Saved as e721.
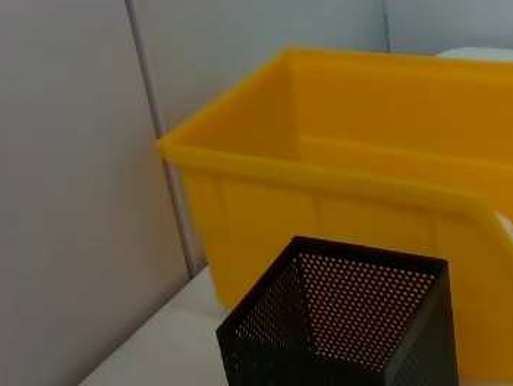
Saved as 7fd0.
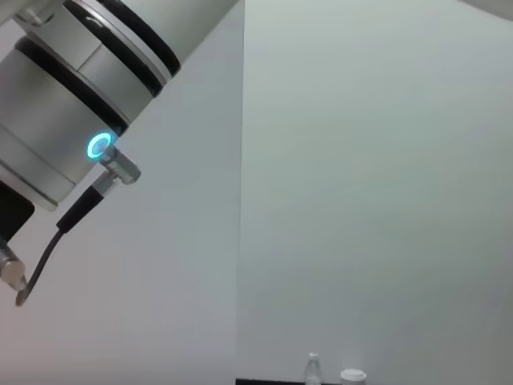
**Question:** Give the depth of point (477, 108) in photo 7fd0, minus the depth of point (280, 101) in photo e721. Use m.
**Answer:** 2.033 meters

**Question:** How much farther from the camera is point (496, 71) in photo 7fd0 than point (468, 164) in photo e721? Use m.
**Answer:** 2.049 meters

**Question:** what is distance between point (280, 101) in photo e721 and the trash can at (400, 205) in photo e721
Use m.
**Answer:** 0.174 meters

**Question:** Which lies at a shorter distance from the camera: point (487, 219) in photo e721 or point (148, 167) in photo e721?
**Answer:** point (487, 219) in photo e721

